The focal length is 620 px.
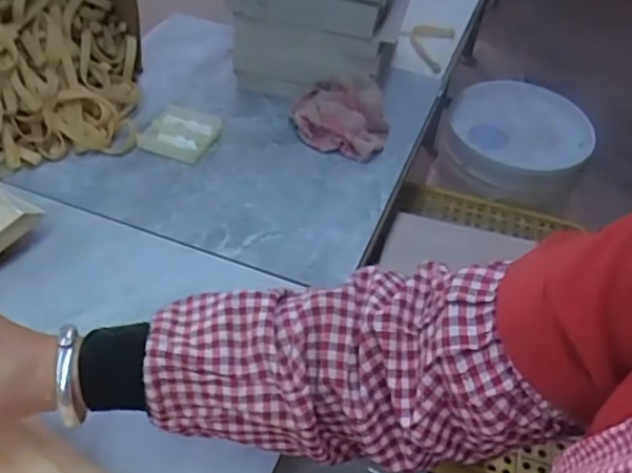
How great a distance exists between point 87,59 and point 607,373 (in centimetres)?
64.7

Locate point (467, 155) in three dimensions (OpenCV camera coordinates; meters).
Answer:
(0.311, -0.167, 1.280)

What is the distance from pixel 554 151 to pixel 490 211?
0.617ft

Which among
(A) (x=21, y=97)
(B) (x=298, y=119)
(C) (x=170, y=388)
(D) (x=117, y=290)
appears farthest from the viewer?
(B) (x=298, y=119)

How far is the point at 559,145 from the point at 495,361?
108.9 centimetres

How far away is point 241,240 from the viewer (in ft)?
1.937

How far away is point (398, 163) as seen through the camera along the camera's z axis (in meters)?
0.682

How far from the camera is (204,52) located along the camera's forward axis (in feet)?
2.691

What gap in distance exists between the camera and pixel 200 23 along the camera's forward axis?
882 mm

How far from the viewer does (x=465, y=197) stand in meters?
1.257

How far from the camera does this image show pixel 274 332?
14.29 inches

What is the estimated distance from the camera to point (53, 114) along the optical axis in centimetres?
65.4

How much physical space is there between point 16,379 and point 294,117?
0.447 m

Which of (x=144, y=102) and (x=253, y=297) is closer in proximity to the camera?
(x=253, y=297)

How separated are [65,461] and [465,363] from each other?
269mm

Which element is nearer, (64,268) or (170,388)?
(170,388)

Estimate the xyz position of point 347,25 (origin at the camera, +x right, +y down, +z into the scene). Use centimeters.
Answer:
(3.4, -22.9, 67.7)

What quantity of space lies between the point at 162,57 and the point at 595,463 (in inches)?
27.66

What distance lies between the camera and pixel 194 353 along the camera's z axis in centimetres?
35.7

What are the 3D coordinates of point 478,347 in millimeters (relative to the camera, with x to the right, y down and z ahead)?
(79, 54, 302)

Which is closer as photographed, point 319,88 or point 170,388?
point 170,388

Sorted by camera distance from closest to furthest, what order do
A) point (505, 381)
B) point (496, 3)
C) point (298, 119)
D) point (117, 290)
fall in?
point (505, 381)
point (117, 290)
point (298, 119)
point (496, 3)

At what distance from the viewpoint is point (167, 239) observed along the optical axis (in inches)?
23.14
